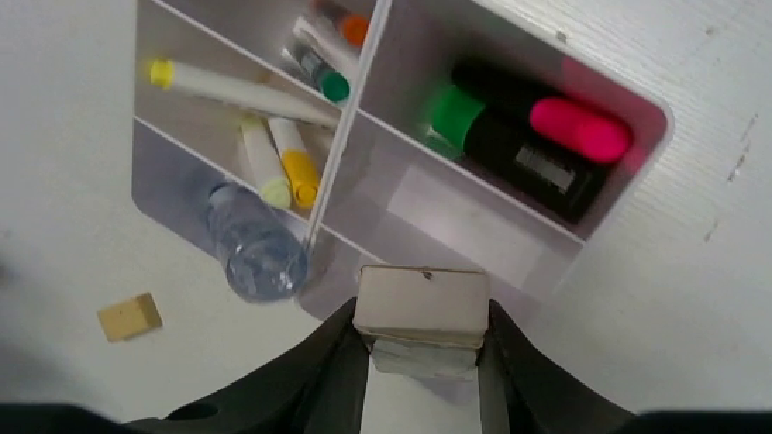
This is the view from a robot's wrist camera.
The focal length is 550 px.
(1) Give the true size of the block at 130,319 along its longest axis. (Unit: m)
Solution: approx. 0.035 m
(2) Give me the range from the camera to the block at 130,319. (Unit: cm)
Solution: approx. 34.2 cm
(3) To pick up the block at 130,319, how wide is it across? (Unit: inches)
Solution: approx. 0.9 in
